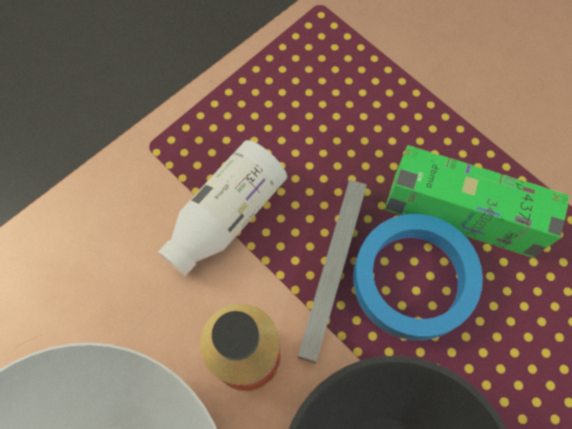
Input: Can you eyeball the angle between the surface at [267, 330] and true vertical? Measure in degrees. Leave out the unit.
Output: 31
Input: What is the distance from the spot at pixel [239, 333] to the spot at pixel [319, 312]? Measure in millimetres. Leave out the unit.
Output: 122
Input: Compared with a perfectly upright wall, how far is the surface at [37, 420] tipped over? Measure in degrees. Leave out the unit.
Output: 47
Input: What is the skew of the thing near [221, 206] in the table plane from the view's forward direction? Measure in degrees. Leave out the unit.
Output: 40
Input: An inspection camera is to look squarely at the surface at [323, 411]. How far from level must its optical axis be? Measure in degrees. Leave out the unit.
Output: 31
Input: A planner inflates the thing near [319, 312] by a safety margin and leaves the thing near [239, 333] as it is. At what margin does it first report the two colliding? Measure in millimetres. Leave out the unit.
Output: 14
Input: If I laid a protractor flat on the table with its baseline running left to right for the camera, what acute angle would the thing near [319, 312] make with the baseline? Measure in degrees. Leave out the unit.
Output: 73
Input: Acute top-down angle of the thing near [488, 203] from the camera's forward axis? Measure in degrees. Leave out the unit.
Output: 70
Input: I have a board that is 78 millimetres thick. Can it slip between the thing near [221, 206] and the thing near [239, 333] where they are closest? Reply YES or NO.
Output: NO
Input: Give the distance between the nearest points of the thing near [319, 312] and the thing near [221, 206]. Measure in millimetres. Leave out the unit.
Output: 53
